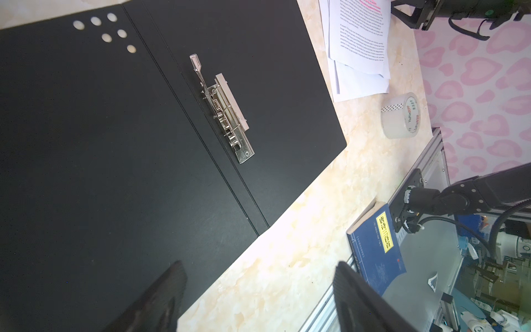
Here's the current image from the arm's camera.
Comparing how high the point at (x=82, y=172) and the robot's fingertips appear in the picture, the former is higher.
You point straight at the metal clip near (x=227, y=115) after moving 3.7 centimeters to the left and 3.6 centimeters up.
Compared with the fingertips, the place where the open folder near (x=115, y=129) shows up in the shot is higher.
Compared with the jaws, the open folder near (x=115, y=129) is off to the left.
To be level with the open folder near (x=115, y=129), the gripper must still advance 12.7 centimeters.
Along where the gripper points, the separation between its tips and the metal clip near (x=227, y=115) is 17.4 centimeters.
